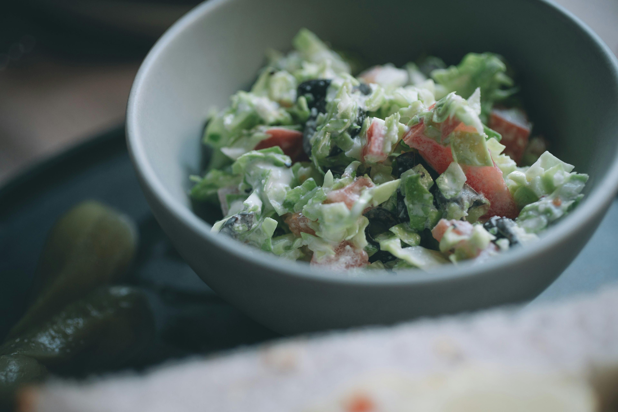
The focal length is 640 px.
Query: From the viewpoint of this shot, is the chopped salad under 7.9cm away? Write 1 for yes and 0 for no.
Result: 0
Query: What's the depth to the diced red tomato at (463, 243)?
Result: 14.5cm.
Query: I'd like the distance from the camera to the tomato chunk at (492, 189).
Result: 15.9cm.
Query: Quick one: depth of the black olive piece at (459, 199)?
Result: 15.3cm.
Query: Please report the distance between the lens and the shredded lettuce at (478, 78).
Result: 18.7cm.
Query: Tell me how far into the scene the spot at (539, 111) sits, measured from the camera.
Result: 19.2cm.
